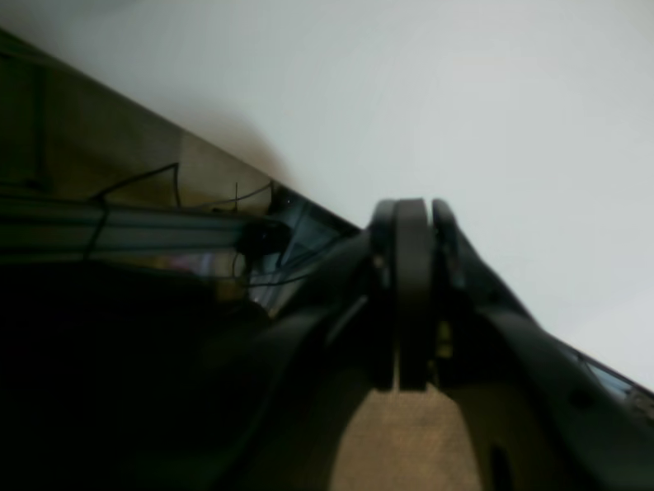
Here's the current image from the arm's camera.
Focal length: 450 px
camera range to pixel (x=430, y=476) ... 89cm
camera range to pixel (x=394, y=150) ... 19cm
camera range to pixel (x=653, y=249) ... 15cm
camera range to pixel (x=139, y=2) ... 23cm
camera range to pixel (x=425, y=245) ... 10cm
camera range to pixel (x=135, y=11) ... 23cm
